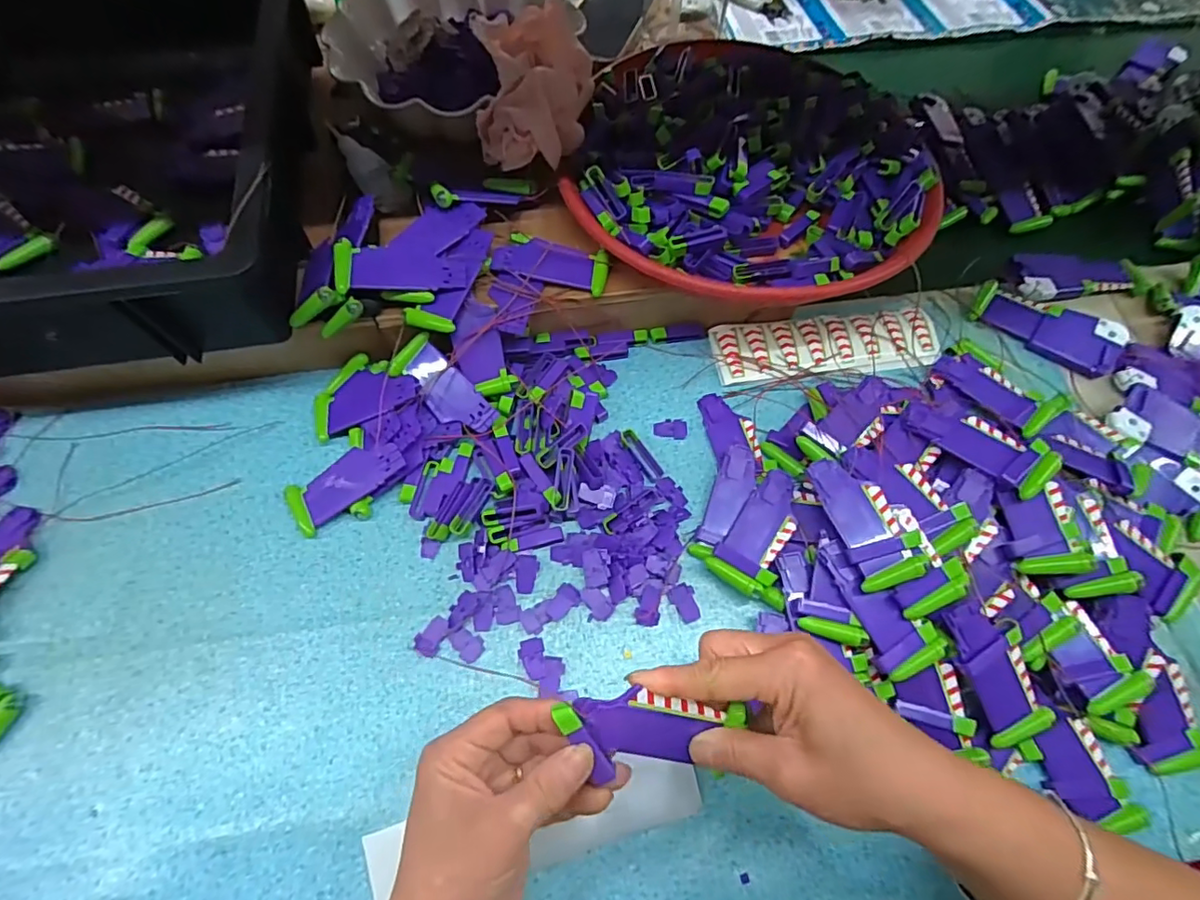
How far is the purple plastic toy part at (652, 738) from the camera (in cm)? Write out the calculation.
Edge pixels: (571, 743), (729, 711)
Real size ≈ 8.3 cm
Size in the image = √((729 − 571)² + (743 − 711)²) = 161 px
Focal length ≈ 550 px
Distance from the camera = focal length × real size ÷ size in the image = 550 × 8.3 ÷ 161 = 28.4 cm
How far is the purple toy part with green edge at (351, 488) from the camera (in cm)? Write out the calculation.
Edge pixels: (292, 517), (396, 445)
Real size ≈ 9.3 cm
Size in the image = √((396 − 292)² + (517 − 445)²) = 126 px
Distance from the camera = focal length × real size ÷ size in the image = 550 × 9.3 ÷ 126 = 40.6 cm
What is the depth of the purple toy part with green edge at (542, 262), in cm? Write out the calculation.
Edge pixels: (496, 248), (608, 276)
Real size ≈ 9.1 cm
Size in the image = √((608 − 496)² + (276 − 248)²) = 115 px
Distance from the camera = focal length × real size ÷ size in the image = 550 × 9.1 ÷ 115 = 43.5 cm
